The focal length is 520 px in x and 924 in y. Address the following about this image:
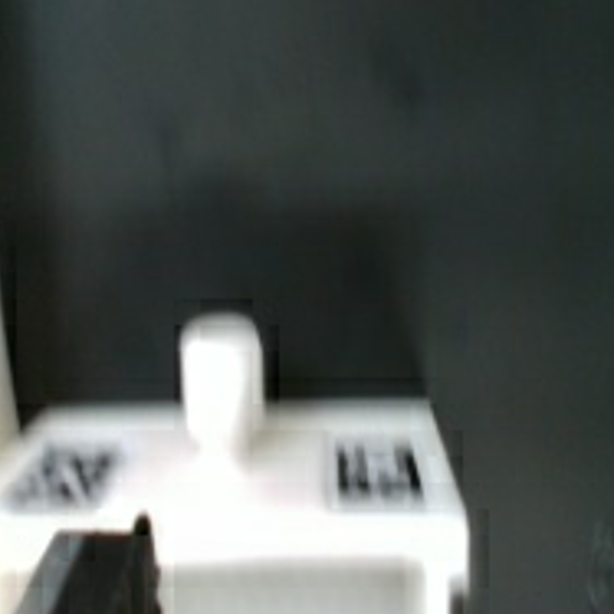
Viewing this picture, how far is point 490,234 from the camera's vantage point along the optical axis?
14.4 centimetres

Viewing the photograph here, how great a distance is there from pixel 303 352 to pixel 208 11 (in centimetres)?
5.9

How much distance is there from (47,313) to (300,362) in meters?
0.073

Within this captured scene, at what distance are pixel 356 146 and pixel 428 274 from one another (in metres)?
0.029

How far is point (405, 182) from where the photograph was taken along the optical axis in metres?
0.144

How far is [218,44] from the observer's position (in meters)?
0.141

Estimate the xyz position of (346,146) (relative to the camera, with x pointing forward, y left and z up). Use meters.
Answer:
(0.143, -0.011, 0.025)

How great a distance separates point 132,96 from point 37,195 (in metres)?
0.032

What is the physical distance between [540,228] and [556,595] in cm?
6.6

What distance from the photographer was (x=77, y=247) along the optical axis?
0.494ft

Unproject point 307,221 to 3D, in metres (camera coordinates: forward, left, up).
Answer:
(0.146, 0.000, 0.014)

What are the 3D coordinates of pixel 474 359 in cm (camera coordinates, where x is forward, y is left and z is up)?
(15.0, -4.9, -0.9)

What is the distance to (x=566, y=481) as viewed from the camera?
0.154 m

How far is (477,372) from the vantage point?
15.0 centimetres

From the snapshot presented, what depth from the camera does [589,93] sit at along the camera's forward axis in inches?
5.43

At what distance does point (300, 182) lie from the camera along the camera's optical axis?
0.476 feet

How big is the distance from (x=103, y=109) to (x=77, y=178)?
1.3 cm

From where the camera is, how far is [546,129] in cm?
14.0
